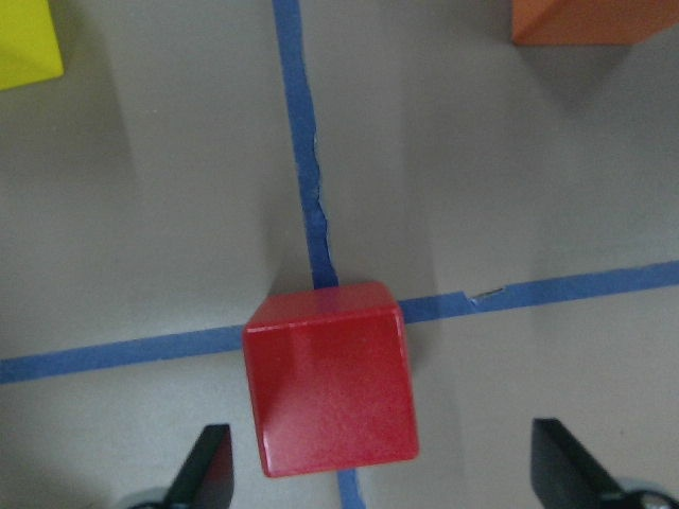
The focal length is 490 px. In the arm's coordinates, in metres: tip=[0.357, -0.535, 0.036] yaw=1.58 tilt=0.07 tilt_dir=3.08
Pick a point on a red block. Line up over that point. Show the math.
Red block: pixel (329, 373)
Going straight down, the gripper lands at: (377, 432)
Error right in the picture ≈ -0.015 m
Error up in the picture ≈ 0.021 m
Picture right, in the arm's axes = (cos(yaw), sin(yaw)) = (cos(1.58), sin(1.58)) = (-0.009, 1.000)
Picture up, in the arm's axes = (-sin(yaw), cos(yaw)) = (-1.000, -0.009)
Move = error right × picture right + error up × picture up = -0.015 × (-0.009, 1.000) + 0.021 × (-1.000, -0.009) = (-0.021, -0.015) m
Goal = tip + move = (0.357, -0.535) + (-0.021, -0.015) = (0.336, -0.550) m
Length of the move = √((-0.021)² + (-0.015)²) = 0.026 m
Lined up to begin with (within 0.02 m)? 0.026 ≥ 0.02, so no
